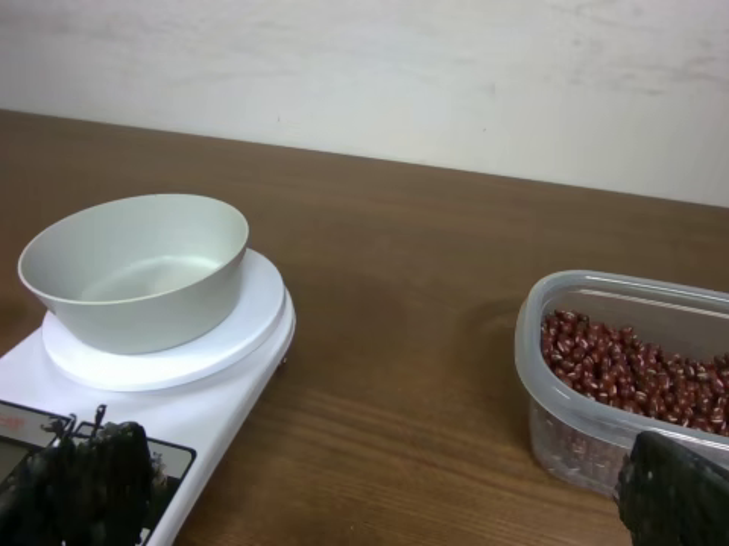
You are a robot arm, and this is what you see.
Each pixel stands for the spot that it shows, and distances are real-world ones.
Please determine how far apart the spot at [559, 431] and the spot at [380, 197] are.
0.358 m.

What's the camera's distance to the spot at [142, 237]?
0.342 m.

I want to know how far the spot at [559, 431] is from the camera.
0.226 m.

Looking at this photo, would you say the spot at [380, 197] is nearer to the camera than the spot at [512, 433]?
No.

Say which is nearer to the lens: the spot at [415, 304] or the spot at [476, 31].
The spot at [415, 304].

